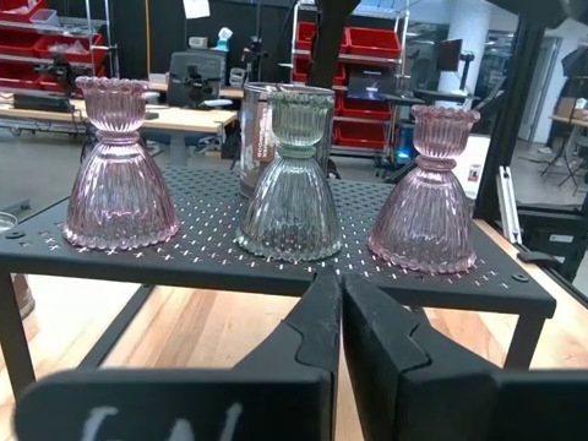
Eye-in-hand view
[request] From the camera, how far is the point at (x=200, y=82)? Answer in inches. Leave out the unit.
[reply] 96.5
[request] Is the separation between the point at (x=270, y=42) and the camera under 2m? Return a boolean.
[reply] false
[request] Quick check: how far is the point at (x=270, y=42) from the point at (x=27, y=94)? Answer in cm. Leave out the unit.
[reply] 219.5
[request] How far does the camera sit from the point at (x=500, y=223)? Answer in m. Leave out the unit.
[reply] 0.713
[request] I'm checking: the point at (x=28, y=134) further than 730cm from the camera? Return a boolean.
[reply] false
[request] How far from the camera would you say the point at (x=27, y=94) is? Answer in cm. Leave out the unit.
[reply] 195.1
